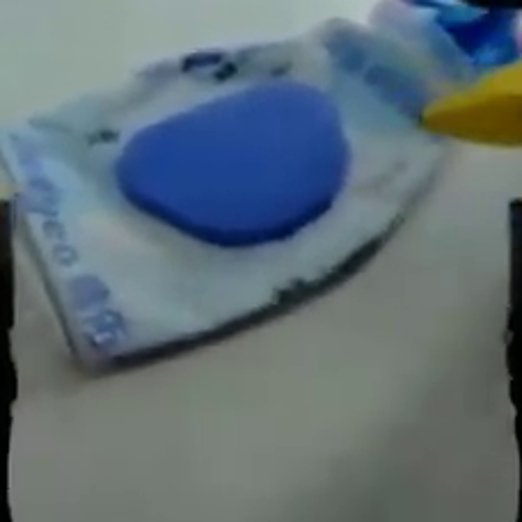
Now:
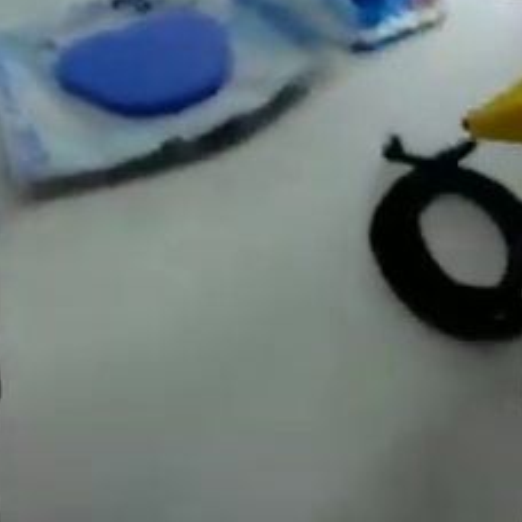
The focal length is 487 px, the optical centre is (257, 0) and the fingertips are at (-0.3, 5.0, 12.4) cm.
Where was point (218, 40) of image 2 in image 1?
[331, 126]
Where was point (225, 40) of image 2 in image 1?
[338, 125]
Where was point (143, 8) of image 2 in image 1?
[223, 72]
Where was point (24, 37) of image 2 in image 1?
[69, 124]
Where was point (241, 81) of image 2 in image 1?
[359, 184]
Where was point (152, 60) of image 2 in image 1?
[249, 160]
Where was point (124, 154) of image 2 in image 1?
[225, 311]
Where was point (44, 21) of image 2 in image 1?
[96, 95]
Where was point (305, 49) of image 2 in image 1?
[429, 130]
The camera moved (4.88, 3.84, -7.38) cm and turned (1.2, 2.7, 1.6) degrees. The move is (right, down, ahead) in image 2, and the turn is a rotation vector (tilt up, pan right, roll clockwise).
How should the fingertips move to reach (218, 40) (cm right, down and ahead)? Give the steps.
In image 1: (331, 126)
Lens distortion: small
With the camera's turn undone = (331, 126) rotated by (-1.2, -2.7, -1.6) degrees = (312, 134)
Parallax in x = 312 − 218 = 94 px
Pixels from centre = 312 − 257 = 55 px
Depth = (focal length × move right − pixels from centre × move ahead) / parallax = (487 × 4.88 − 55 × (-7.38)) / 94 = (2376.56 − (-405.9)) / 94 = 2782.46 / 94 = 29.6 cm
Right of the camera = (x − centre x) × depth / focal length = (218 − 257) × 29.6 / 487 = -2.4 cm
Down from the camera = (y − centre y) × depth / focal length = (40 − 0) × 29.6 / 487 = 2.4 cm
Offset = (right, down, depth) − fingertips = (-2.4, 2.4, 29.6) − (-0.3, 5.0, 12.4) = (-2.1, -2.6, 17.2) cm
Between the fingers? no
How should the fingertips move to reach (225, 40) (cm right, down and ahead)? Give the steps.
In image 1: (338, 125)
Lens distortion: small
With the camera's turn undone = (338, 125) rotated by (-1.2, -2.7, -1.6) degrees = (319, 133)
Parallax in x = 319 − 225 = 94 px
Pixels from centre = 319 − 257 = 62 px
Depth = (focal length × move right − pixels from centre × move ahead) / parallax = (487 × 4.88 − 62 × (-7.38)) / 94 = (2376.56 − (-457.56)) / 94 = 2834.12 / 94 = 30.2 cm
Right of the camera = (x − centre x) × depth / focal length = (225 − 257) × 30.2 / 487 = -2.0 cm
Down from the camera = (y − centre y) × depth / focal length = (40 − 0) × 30.2 / 487 = 2.5 cm
Offset = (right, down, depth) − fingertips = (-2.0, 2.5, 30.2) − (-0.3, 5.0, 12.4) = (-1.7, -2.5, 17.8) cm
Between the fingers? no
